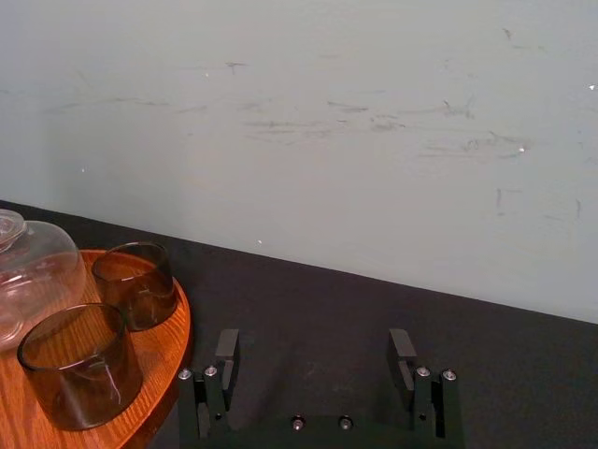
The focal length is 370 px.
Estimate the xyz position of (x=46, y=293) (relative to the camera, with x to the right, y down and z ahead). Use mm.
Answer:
(-223, 55, 319)

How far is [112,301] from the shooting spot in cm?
32.4

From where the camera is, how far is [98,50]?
0.45 metres

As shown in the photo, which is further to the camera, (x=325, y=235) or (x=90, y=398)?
(x=325, y=235)

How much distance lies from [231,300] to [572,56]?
1.191 ft

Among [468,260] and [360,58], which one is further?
[468,260]

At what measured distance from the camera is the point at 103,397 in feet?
0.81

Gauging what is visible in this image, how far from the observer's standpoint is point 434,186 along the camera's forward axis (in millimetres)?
358

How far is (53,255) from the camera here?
336 millimetres

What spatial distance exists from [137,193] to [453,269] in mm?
424

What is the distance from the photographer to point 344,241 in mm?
421

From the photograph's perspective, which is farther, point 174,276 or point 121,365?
point 174,276

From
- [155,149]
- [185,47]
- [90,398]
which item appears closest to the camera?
[90,398]

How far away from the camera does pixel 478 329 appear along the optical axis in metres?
0.34

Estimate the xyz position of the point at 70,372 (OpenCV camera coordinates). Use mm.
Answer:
(-144, 89, 227)

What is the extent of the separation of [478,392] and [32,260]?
383 millimetres

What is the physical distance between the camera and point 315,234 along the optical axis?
432 millimetres

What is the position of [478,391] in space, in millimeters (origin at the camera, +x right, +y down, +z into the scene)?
(134, 122, 275)

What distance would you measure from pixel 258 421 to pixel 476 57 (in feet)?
1.09

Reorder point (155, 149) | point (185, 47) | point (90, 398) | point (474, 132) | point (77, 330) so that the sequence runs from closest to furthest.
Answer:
1. point (90, 398)
2. point (77, 330)
3. point (474, 132)
4. point (185, 47)
5. point (155, 149)

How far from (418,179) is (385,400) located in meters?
0.21

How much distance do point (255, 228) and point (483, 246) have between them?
0.849 feet

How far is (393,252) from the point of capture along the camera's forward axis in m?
0.40
